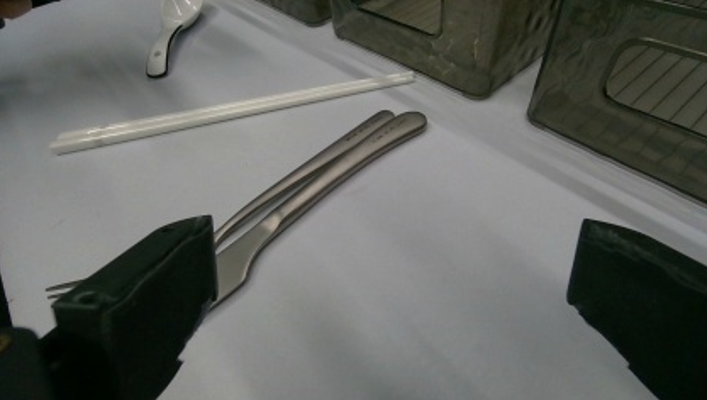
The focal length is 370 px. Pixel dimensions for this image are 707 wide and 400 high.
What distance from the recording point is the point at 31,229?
0.206 m

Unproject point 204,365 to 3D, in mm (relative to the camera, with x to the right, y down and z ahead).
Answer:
(-59, 66, 145)

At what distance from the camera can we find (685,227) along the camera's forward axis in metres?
0.158

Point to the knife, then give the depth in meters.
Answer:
[334,178], 0.198 meters

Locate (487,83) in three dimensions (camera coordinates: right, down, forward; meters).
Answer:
(0.081, -0.070, 0.222)

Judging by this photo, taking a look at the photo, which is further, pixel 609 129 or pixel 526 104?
pixel 526 104

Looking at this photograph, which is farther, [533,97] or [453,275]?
[533,97]

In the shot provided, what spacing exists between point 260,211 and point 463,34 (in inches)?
5.93

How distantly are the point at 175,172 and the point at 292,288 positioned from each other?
0.115 metres

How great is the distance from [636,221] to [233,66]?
0.284 metres

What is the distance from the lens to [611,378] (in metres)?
0.126

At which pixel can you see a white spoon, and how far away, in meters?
[168,29], 0.340 meters

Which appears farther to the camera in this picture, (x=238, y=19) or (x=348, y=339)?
(x=238, y=19)

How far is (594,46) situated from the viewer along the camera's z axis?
16.7 cm

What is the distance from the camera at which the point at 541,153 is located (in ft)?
0.642

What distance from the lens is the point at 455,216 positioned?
17.7cm

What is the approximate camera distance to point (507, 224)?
0.170 metres

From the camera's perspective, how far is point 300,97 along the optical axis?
0.255 metres

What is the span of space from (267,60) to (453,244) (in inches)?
8.53
